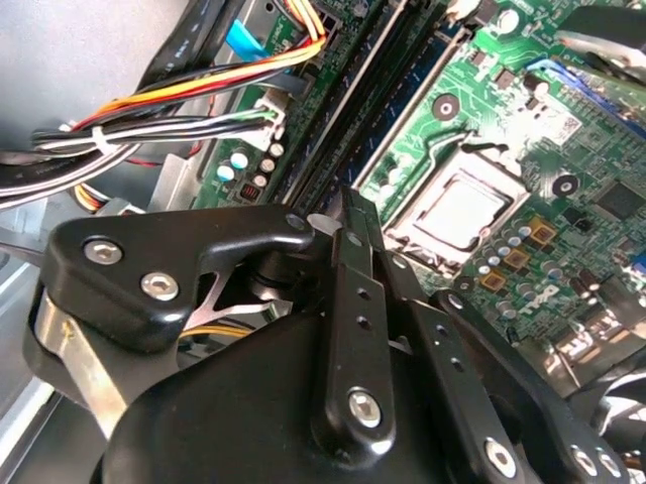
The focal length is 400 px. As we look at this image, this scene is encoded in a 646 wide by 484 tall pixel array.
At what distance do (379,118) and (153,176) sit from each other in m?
0.123

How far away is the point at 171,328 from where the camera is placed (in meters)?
0.071

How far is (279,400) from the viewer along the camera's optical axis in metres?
0.068

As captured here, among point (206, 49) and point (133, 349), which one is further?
point (206, 49)

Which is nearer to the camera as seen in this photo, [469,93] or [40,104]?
[469,93]

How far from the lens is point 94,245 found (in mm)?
76

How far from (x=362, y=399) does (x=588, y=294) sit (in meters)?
0.209

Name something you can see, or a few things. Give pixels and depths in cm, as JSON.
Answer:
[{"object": "blue strip", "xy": [410, 96], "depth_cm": 15.6}]

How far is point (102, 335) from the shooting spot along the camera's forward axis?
0.072 metres

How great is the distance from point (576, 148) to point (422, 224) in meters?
0.078

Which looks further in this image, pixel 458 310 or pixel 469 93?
pixel 469 93

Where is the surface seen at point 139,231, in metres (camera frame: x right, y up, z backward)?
(-0.039, 0.002, -0.085)

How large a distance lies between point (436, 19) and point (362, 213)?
0.077 meters

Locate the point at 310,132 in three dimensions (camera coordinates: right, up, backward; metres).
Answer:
(-0.005, 0.046, -0.175)

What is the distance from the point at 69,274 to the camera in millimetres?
69

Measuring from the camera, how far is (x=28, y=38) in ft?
0.589

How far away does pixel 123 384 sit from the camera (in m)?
0.066

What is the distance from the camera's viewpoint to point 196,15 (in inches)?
4.37
